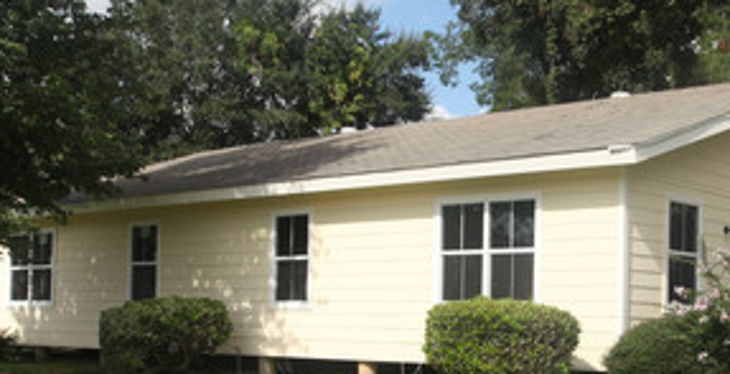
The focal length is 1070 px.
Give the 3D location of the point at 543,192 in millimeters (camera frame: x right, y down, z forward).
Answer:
(2316, 66, 13805)

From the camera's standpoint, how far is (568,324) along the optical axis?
40.9 feet

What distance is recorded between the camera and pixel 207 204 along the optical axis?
18.3 m

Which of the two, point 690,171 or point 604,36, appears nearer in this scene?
point 690,171

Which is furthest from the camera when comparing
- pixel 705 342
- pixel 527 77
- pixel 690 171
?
pixel 527 77

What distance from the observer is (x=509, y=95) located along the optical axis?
39636mm

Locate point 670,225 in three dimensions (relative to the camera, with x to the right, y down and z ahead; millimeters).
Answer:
(4006, 496, 13794)

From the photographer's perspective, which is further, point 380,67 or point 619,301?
point 380,67

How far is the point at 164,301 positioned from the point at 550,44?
1867 centimetres

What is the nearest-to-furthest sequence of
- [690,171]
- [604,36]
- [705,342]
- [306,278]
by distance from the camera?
[705,342] → [690,171] → [306,278] → [604,36]

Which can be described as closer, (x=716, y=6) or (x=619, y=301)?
(x=619, y=301)

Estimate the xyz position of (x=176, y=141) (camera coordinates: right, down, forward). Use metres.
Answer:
(-6.81, -1.63, 40.18)

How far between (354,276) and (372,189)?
1334mm

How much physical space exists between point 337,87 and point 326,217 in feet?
80.3

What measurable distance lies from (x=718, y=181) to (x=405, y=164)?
4.40 metres

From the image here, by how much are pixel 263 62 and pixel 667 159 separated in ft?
96.3

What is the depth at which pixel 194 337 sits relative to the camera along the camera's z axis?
54.6 feet

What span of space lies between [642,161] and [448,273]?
10.6 feet

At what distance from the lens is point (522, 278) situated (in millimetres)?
13941

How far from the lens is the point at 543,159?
13181 mm

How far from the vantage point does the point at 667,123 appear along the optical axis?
540 inches

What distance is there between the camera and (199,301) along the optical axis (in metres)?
17.0

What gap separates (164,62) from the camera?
3941 centimetres
